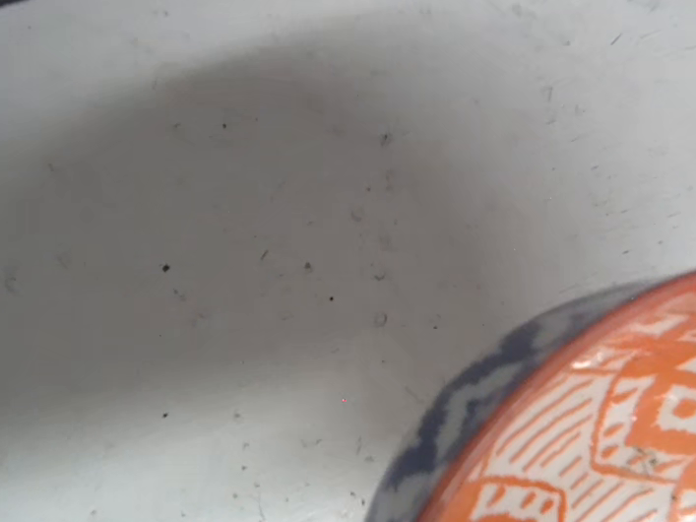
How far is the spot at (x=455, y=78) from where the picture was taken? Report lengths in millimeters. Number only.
194
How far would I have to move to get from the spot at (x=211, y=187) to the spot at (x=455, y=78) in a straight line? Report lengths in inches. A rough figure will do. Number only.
3
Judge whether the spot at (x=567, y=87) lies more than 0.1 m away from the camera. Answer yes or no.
yes
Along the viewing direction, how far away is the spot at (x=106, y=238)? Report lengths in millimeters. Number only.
183
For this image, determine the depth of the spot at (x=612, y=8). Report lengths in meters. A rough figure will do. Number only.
0.20
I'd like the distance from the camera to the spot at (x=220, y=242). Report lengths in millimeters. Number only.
186
